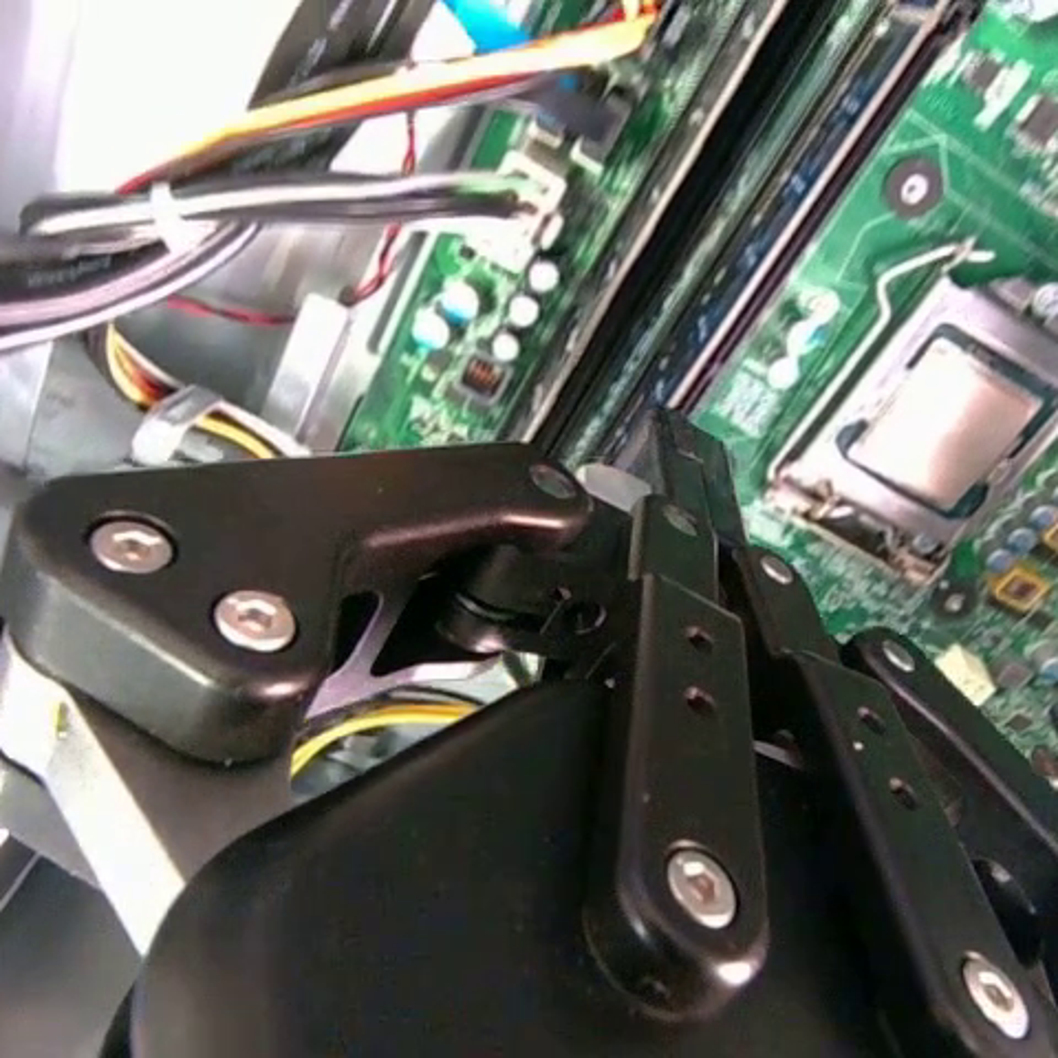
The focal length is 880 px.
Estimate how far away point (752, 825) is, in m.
0.074
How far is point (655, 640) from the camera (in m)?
0.092
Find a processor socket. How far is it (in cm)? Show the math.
Position in the image: (909, 452)
Opposite edges: (829, 533), (1039, 322)
Size in pixels = √((1039 - 829)² + (533 - 322)²) = 298 px
True size ≈ 6.6 cm
Depth = focal length · true size / size in pixels = 880 · 6.6 / 298 = 19.5 cm
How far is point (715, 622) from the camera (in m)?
0.101
